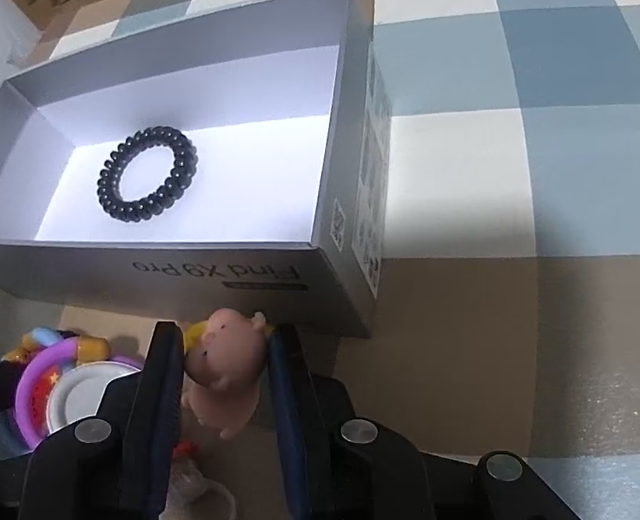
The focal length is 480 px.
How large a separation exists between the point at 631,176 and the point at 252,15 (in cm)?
15.1

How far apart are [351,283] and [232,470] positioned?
0.07m

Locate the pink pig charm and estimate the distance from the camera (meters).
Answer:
(227,362), 0.115 meters

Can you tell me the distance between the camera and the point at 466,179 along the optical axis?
0.554ft

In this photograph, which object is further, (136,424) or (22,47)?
(22,47)

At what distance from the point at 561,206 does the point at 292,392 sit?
0.380 ft

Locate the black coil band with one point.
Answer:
[149, 171]

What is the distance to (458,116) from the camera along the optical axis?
7.13 inches

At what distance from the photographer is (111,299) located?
16.7cm

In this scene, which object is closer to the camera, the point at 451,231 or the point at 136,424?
the point at 136,424

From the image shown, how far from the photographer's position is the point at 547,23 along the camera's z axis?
186mm

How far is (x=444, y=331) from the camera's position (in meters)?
0.15

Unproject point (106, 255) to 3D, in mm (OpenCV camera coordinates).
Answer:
(-59, -1, 124)

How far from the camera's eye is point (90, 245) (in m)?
0.12

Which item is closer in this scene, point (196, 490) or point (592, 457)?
point (592, 457)

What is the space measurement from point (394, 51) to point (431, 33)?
2.1cm

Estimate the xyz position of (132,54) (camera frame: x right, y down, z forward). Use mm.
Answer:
(-77, -86, 177)

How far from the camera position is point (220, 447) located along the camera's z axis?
0.15 meters

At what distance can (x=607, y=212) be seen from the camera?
146 mm
